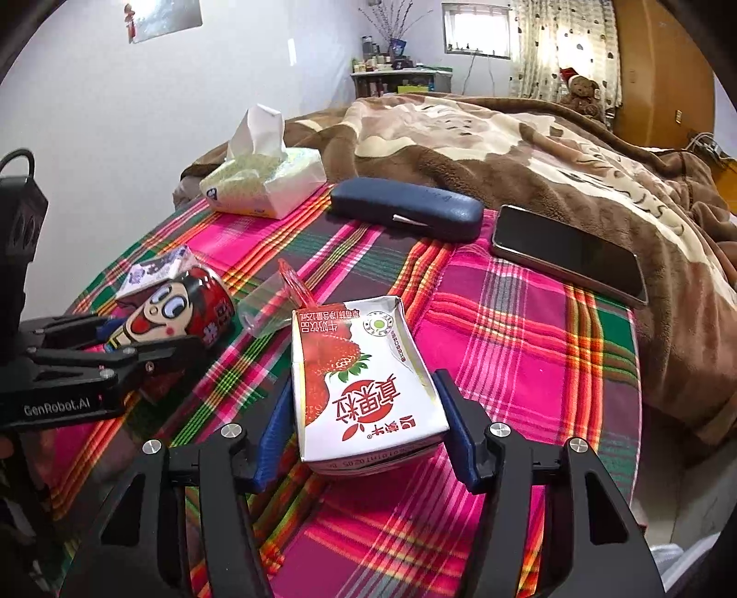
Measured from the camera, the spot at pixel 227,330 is 18.4 centimeters away.
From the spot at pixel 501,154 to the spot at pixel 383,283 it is 54.3 centimeters.
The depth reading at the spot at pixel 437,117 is 83.1 centimeters.
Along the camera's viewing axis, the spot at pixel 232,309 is 17.2 centimeters out.
